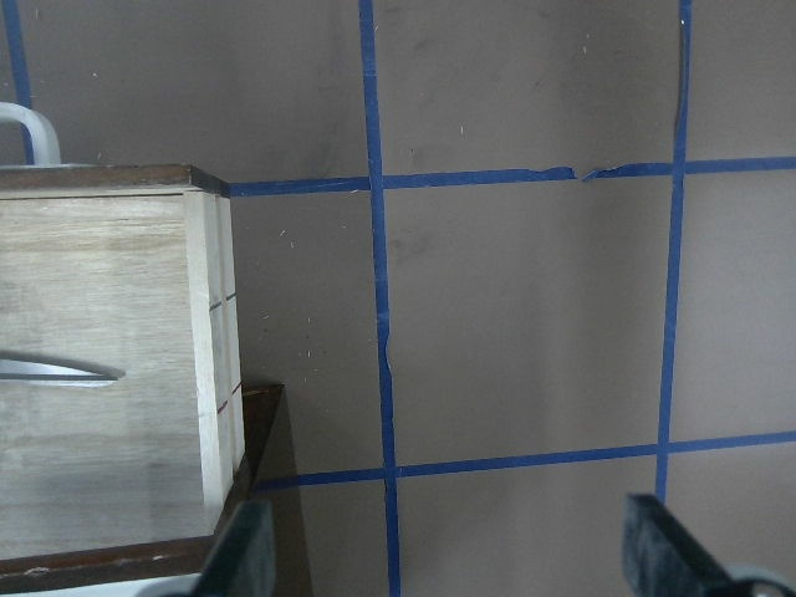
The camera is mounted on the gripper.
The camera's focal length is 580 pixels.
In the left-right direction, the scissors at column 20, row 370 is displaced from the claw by 22.4 centimeters to the left.
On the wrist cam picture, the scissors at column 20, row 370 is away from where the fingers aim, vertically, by 0.3 centimeters up.
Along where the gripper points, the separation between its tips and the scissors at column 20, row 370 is 15.7 centimeters.
